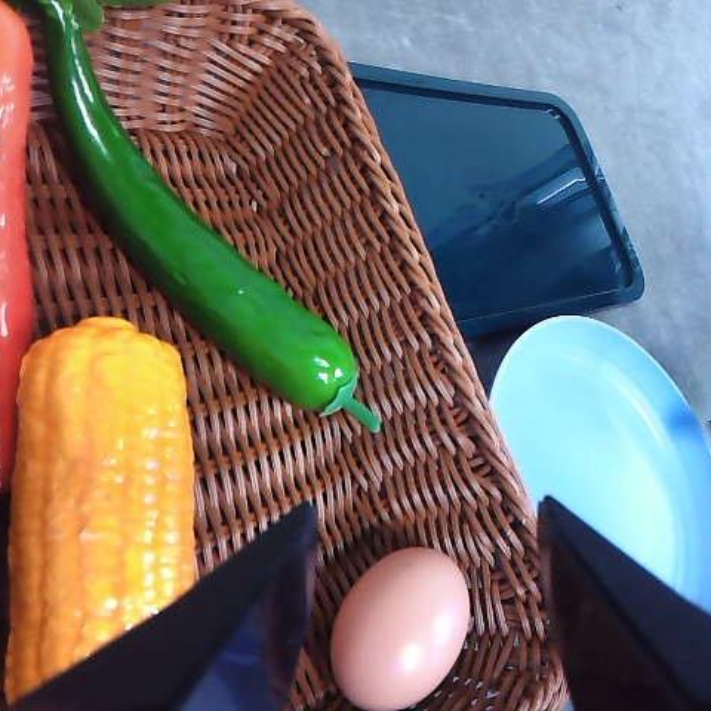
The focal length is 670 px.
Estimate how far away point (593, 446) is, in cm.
40.3
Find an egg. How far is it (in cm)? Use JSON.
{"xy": [399, 630], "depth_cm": 22.6}
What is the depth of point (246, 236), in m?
0.291
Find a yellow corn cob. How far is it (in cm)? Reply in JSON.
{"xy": [102, 477], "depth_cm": 17.6}
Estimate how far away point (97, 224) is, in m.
0.249
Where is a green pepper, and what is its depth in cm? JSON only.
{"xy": [237, 307], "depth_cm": 24.3}
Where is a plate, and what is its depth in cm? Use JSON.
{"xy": [603, 433], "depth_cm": 41.4}
